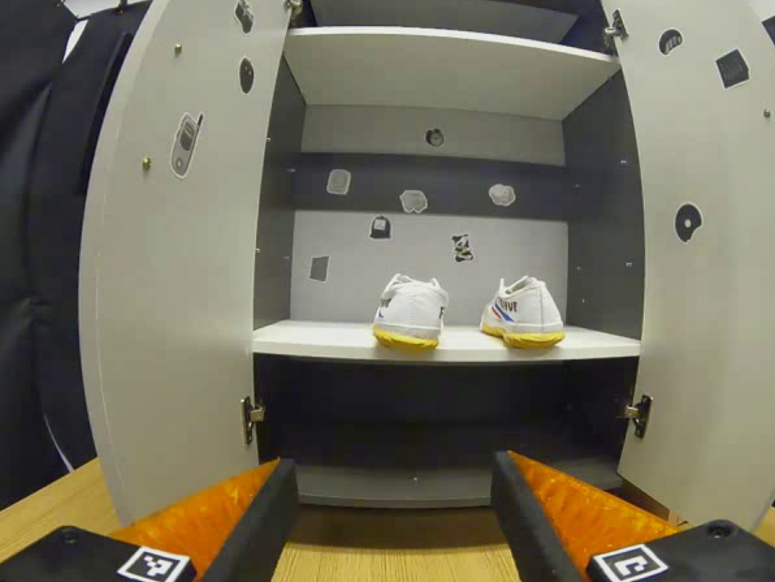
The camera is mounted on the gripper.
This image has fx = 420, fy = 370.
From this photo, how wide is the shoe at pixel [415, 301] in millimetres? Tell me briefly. I'd say 66 mm.
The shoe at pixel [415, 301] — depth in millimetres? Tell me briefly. About 421 mm.
